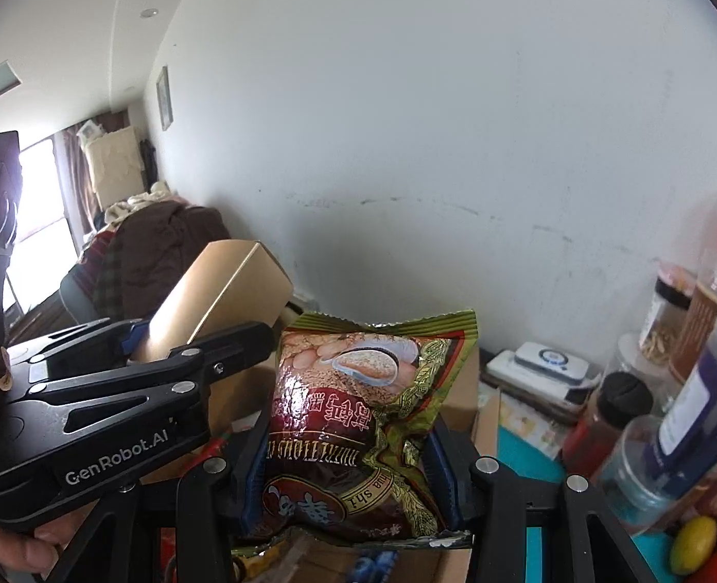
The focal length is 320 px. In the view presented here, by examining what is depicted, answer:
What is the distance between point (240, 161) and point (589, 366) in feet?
3.211

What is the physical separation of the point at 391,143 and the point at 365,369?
442mm

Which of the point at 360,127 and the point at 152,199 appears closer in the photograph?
the point at 360,127

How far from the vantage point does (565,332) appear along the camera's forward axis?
1.116ft

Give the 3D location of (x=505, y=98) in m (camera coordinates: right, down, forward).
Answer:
(0.170, -0.228, 0.292)

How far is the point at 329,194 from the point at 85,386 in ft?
1.927

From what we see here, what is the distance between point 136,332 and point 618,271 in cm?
42.2

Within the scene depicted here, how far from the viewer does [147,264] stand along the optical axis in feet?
1.916

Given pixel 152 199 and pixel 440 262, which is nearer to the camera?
pixel 440 262

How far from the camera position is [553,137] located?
0.270 meters

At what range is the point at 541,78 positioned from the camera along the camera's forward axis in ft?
0.809

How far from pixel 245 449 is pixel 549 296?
15.11 inches

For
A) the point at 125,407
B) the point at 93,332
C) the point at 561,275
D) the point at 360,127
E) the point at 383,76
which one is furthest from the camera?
the point at 360,127

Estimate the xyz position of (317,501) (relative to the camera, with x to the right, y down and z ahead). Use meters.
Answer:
(-0.010, 0.051, 0.065)

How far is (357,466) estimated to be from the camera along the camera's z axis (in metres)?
0.070

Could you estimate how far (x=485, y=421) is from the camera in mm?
200

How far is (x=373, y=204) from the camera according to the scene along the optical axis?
1.737ft

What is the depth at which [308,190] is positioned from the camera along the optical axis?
2.171 ft

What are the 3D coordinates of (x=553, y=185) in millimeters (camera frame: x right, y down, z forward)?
(218, -123, 295)

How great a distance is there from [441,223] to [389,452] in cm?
40.4

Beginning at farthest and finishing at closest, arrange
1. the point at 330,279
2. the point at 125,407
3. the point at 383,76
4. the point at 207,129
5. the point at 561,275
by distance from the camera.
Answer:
the point at 207,129 > the point at 330,279 > the point at 383,76 > the point at 561,275 > the point at 125,407

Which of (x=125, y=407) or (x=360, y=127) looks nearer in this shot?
(x=125, y=407)

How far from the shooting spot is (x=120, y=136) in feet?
6.143
